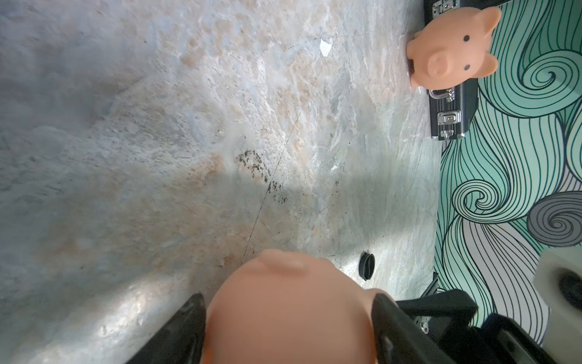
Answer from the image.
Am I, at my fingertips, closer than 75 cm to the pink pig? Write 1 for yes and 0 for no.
1
